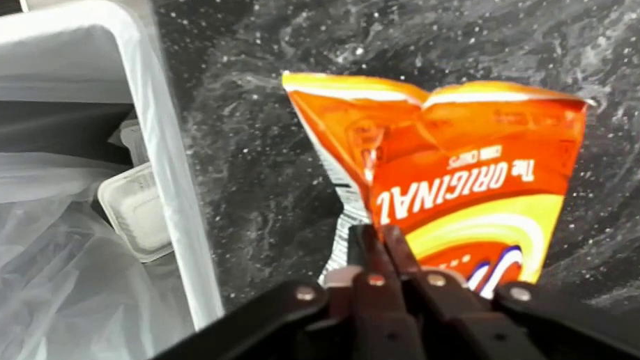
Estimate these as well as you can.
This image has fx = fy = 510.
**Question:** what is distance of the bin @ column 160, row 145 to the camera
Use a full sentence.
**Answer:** The bin @ column 160, row 145 lies at roughly 410 mm from the camera.

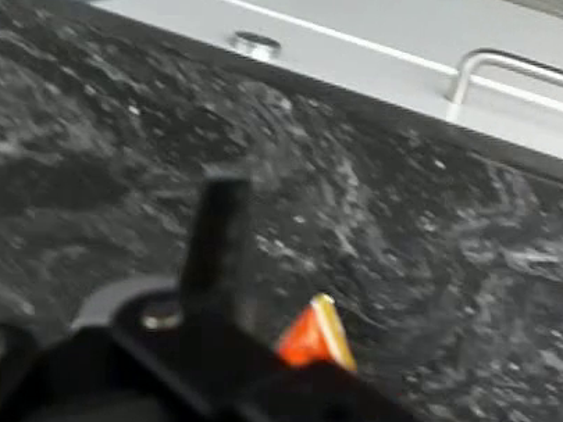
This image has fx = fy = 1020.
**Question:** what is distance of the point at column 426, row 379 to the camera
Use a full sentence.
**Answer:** The point at column 426, row 379 lies at roughly 382 mm from the camera.

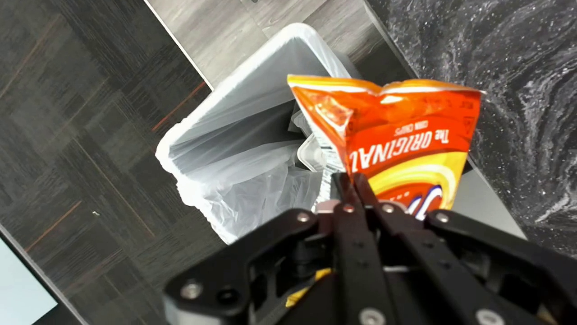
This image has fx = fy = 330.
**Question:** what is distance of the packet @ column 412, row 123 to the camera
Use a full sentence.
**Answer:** The packet @ column 412, row 123 lies at roughly 171 mm from the camera.

